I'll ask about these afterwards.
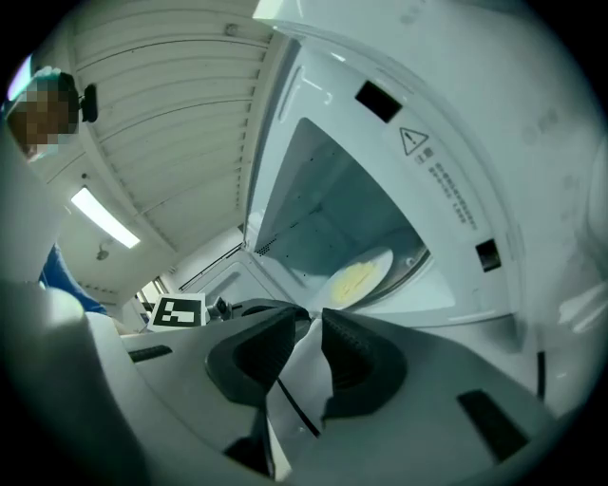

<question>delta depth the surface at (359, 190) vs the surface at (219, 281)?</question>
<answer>From the camera, the surface at (359, 190) is more distant than the surface at (219, 281) by 81 millimeters.</answer>
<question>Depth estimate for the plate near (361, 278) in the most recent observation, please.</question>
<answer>The depth of the plate near (361, 278) in the most recent observation is 208 millimeters.</answer>
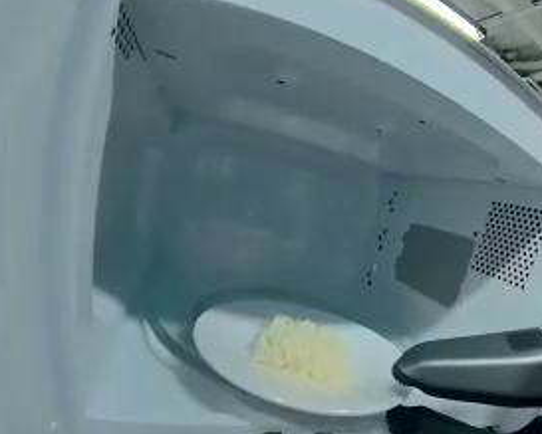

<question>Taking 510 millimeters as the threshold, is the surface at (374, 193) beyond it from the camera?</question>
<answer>no</answer>
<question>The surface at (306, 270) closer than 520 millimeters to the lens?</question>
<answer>yes</answer>
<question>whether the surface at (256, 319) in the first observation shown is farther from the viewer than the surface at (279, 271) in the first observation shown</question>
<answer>no</answer>
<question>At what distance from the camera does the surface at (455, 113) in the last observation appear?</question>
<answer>The distance between the lens and the surface at (455, 113) in the last observation is 134 millimeters.</answer>
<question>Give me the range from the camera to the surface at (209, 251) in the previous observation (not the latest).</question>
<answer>The surface at (209, 251) in the previous observation (not the latest) lies at roughly 3634 millimeters from the camera.</answer>
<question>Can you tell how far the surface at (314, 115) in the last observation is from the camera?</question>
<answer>From the lens, the surface at (314, 115) in the last observation is about 297 millimeters away.</answer>
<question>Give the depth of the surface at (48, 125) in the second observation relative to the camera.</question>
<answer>Measured from the camera, the surface at (48, 125) in the second observation is 84 millimeters away.</answer>
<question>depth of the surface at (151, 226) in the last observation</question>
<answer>The range from the camera to the surface at (151, 226) in the last observation is 327 millimeters.</answer>
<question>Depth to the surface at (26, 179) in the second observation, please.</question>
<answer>Relative to the camera, the surface at (26, 179) in the second observation sits at a depth of 79 millimeters.</answer>
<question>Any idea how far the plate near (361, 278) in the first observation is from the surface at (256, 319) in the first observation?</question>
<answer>Taking depth into account, the plate near (361, 278) in the first observation and the surface at (256, 319) in the first observation are 173 millimeters apart.</answer>
